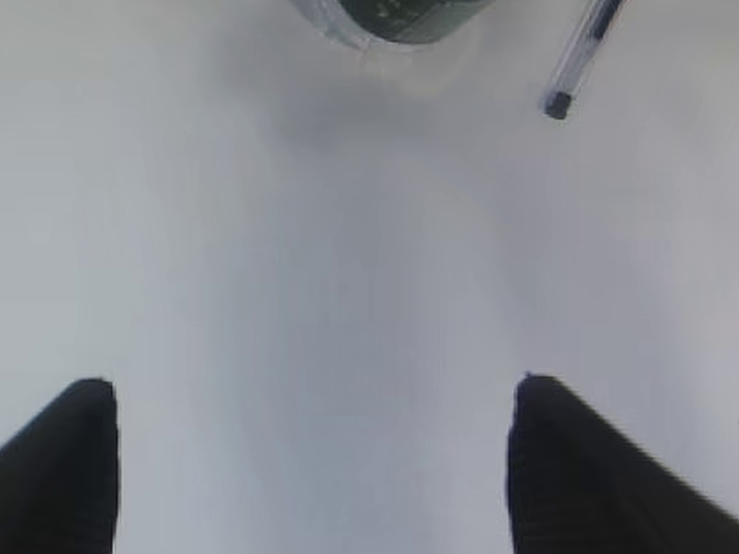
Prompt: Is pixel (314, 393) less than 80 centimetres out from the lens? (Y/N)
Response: Y.

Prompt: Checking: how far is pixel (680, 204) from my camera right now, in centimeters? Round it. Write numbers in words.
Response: Thirty-seven centimetres.

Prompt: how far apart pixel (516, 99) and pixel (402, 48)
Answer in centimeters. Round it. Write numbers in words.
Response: Six centimetres.

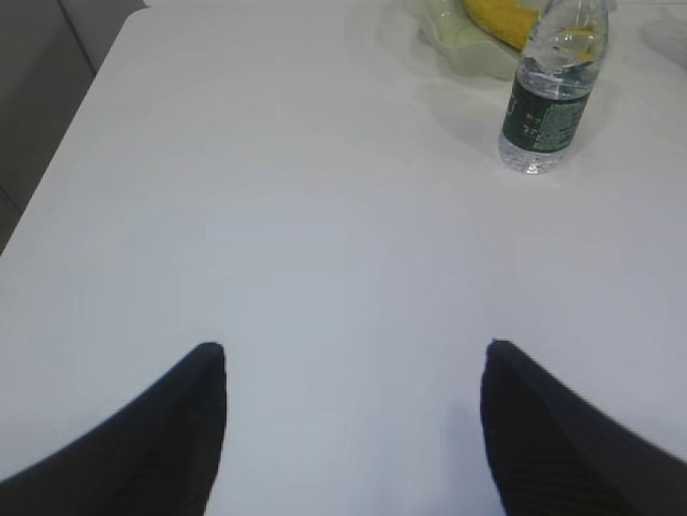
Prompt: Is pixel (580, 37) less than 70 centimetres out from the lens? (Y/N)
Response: Y.

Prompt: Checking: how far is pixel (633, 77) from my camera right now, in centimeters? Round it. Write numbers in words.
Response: Fifty-five centimetres.

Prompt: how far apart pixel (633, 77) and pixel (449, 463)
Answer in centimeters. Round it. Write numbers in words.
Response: Forty-five centimetres.

